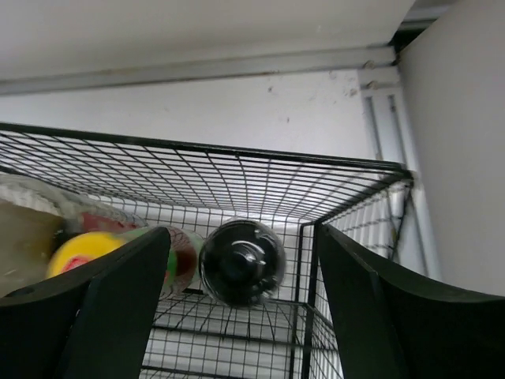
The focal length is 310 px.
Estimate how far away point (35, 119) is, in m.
0.378
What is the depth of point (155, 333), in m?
0.324
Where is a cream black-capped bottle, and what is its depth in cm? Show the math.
Location: (241, 262)
Opposite edges: (210, 295), (272, 232)
Size in pixels = sqrt((272 - 210)**2 + (295 - 232)**2) = 88 px
Physical size ~ 5.5 cm
Depth = focal length * physical size / size in pixels = 310 * 5.5 / 88 = 19.4 cm
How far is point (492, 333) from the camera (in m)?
0.045
